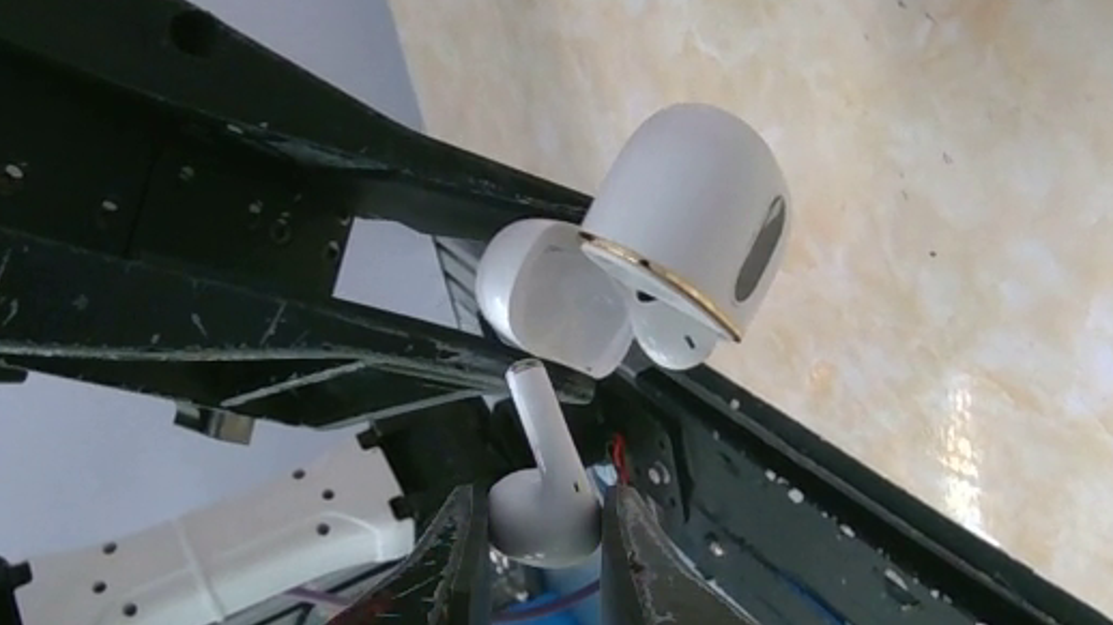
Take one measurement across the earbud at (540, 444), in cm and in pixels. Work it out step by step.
Actual size ≈ 3.3 cm
Edges: (535, 359), (548, 567)
Size in the image = √((548 - 535)² + (567 - 359)²) = 208 px
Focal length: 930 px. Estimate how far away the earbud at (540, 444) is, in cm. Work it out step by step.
Distance from the camera = focal length × actual size / size in the image = 930 × 3.3 / 208 = 14.8 cm
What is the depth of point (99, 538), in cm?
80.3
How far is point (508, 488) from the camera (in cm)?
13.7
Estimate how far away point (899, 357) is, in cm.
32.2
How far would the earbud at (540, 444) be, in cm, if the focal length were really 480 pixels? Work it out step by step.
Distance from the camera = focal length × actual size / size in the image = 480 × 3.3 / 208 = 7.6 cm
